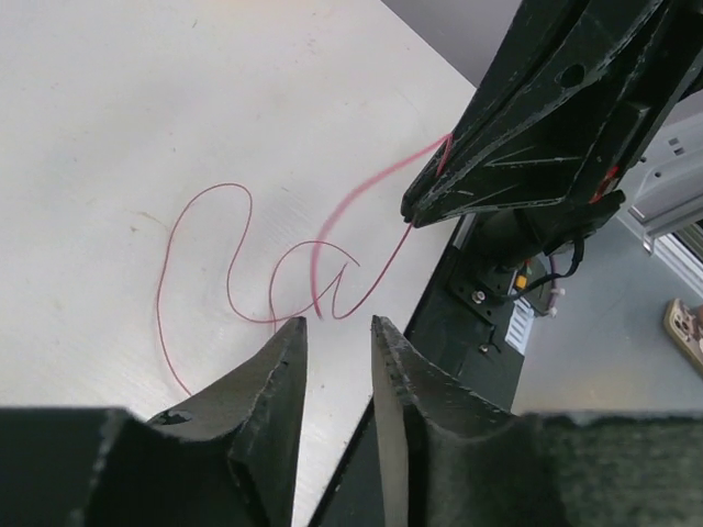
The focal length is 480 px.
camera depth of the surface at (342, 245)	17.8 in.
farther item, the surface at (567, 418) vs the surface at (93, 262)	The surface at (93, 262).
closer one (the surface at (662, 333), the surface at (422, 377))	The surface at (422, 377).
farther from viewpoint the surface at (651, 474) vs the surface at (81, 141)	The surface at (81, 141).
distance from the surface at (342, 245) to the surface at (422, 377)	14.2 in.
